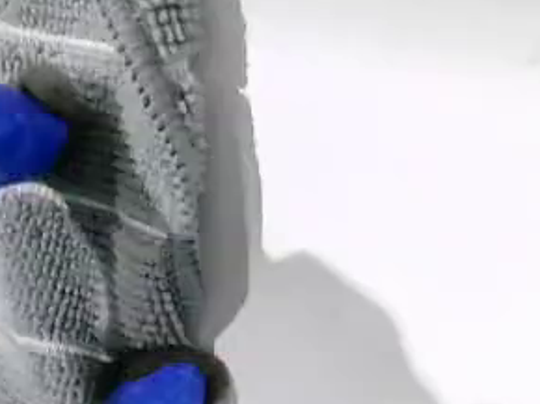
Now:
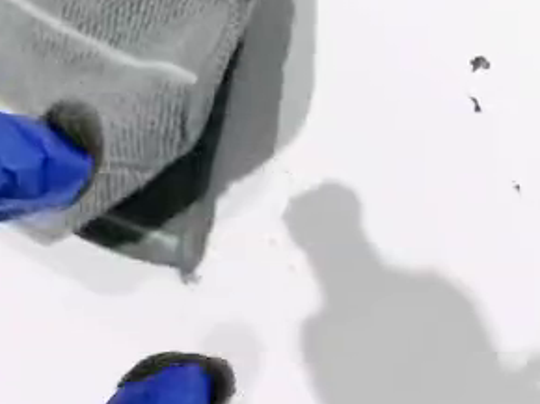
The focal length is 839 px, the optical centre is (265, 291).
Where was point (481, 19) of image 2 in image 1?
out of view
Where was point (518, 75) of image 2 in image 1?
out of view
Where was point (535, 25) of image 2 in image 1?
out of view
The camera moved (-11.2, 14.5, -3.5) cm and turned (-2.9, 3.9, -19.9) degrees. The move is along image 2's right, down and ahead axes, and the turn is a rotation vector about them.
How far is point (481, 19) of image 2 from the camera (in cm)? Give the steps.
Same point in image 1: out of view, so can't triangulate
Depth by eye ≈ 18.1 cm
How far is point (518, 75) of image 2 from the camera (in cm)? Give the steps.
Same point in image 1: out of view, so can't triangulate
Depth by eye ≈ 18.2 cm
